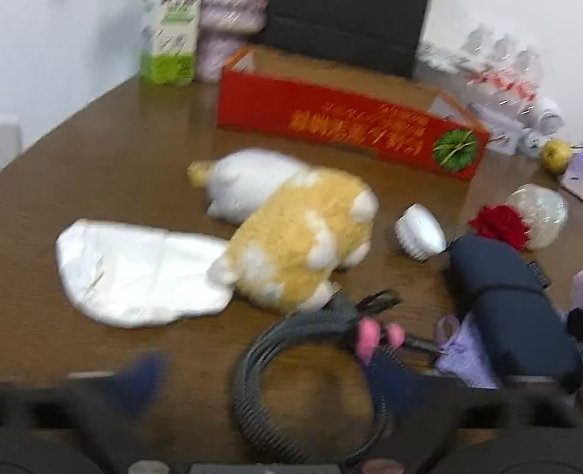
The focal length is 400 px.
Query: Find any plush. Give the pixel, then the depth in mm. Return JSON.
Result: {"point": [301, 236], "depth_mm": 197}
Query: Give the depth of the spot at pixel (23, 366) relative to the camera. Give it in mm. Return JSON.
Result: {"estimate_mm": 152}
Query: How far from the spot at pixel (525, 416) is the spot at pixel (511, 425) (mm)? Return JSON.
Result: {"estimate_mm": 6}
